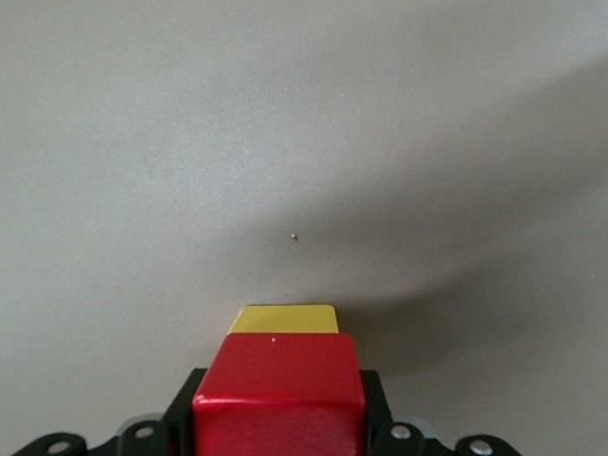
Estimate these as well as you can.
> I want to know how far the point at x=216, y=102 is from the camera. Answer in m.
0.229 m
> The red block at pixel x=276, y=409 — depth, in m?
0.123 m
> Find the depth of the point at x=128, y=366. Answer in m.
0.244 m
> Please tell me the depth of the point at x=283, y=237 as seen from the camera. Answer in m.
0.236 m
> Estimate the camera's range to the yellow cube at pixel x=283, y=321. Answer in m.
0.214 m
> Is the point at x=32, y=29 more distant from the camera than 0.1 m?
yes
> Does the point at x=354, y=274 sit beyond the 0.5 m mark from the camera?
no
